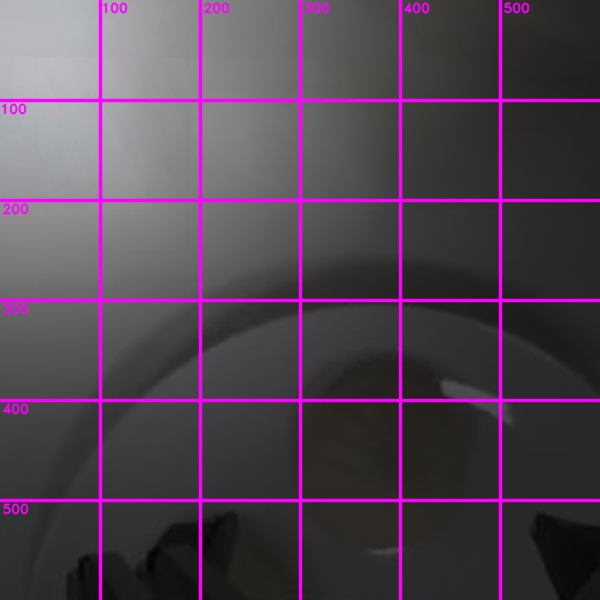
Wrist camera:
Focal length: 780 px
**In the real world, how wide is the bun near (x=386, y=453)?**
7.6 cm

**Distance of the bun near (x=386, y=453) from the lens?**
33.8 cm

